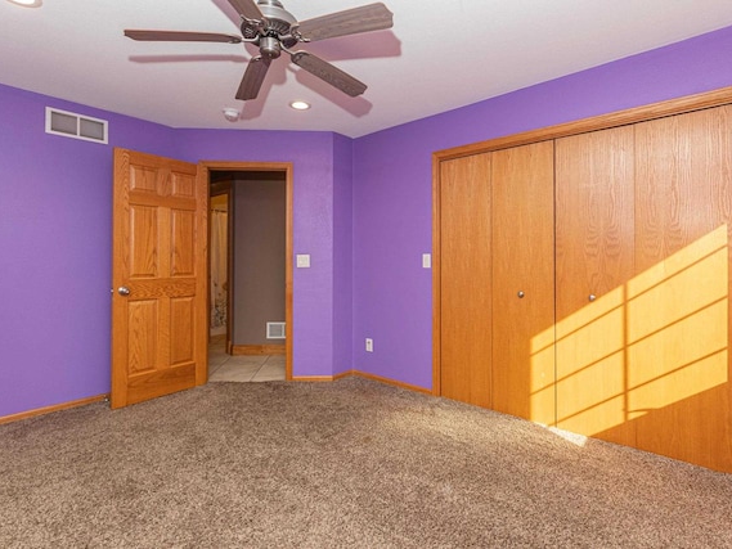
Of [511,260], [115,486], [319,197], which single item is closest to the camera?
[115,486]

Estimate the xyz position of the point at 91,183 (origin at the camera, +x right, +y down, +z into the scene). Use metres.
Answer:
(-2.18, -0.73, 3.23)

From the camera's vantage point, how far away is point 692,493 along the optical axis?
1.99m

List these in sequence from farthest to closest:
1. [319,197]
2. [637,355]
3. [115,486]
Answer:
[319,197] > [637,355] > [115,486]

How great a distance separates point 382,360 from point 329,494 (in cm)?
192

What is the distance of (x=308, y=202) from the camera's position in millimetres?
3849

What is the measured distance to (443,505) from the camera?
1864 mm

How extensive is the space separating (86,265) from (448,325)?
9.65ft

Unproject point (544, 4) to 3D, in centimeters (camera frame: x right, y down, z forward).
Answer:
(85, -128, 194)

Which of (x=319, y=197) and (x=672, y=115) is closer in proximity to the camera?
(x=672, y=115)

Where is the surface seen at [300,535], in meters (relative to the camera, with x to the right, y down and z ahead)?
(-0.27, 1.07, 1.66)

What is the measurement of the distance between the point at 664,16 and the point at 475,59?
36.5 inches

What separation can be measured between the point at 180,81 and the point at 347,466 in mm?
2679

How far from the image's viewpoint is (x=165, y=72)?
2.62 metres

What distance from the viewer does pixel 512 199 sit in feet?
9.71

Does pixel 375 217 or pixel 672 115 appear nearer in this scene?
pixel 672 115

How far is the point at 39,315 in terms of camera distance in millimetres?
2979

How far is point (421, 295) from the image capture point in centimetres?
352

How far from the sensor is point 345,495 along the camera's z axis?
194cm

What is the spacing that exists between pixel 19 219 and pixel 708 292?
440 centimetres

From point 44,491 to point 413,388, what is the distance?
8.35 feet

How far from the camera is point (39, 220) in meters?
2.97

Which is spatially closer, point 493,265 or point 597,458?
point 597,458
